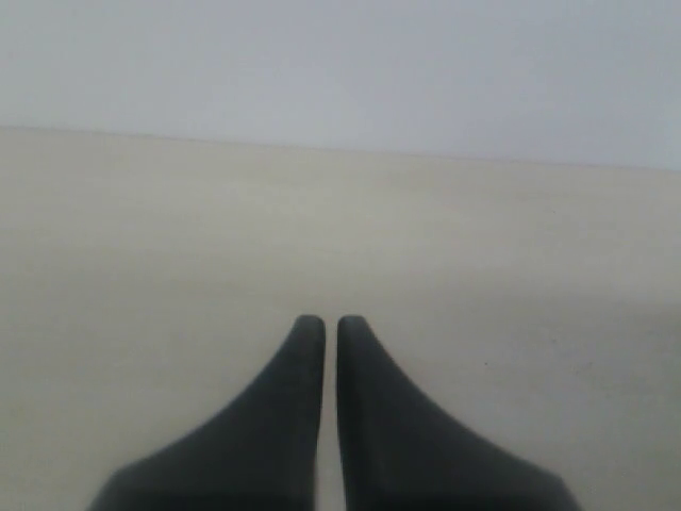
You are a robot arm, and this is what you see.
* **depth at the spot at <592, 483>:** 12 in
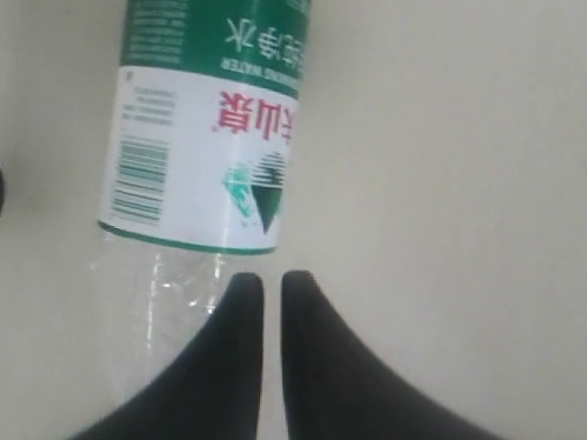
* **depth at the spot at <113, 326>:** 10 in
